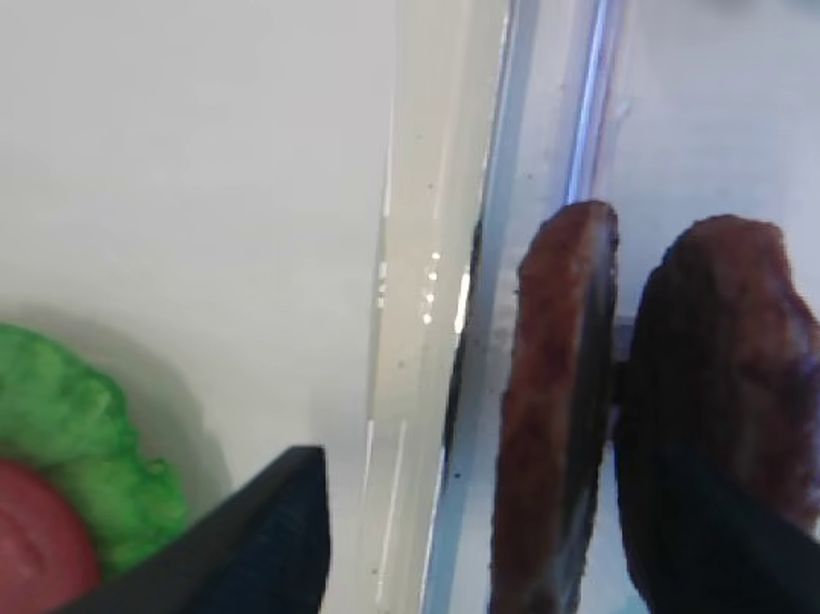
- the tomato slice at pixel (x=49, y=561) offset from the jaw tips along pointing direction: 1.7 in
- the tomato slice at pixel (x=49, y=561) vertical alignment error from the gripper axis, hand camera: 1.8 in down
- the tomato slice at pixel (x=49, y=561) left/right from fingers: 4.1 in to the left
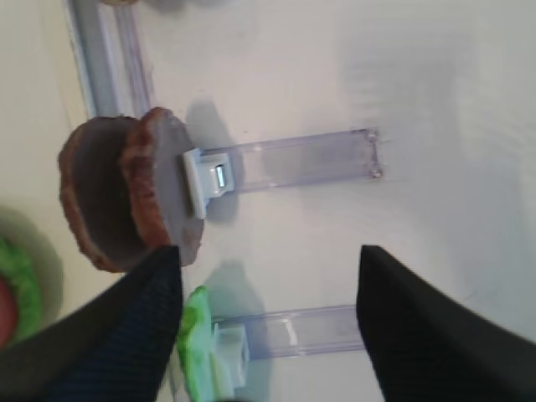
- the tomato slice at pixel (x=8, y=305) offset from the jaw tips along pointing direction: 5.0 in
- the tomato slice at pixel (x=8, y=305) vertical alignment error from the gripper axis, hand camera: 4.3 in down
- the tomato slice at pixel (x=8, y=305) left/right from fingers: 6.9 in to the left
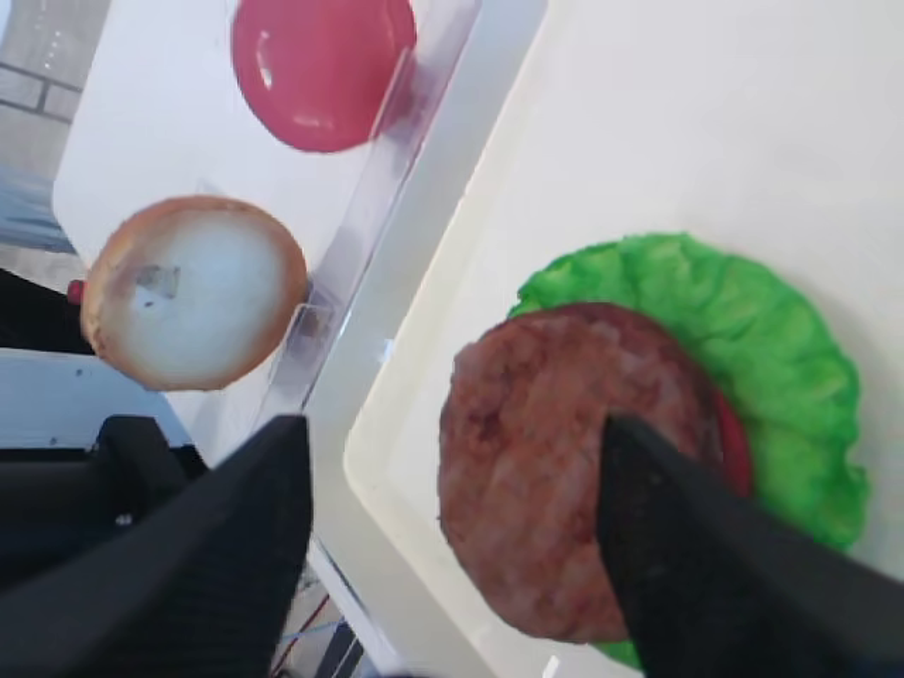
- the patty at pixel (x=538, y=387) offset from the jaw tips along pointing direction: 2.4 in
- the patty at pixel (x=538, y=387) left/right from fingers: 0.9 in to the right
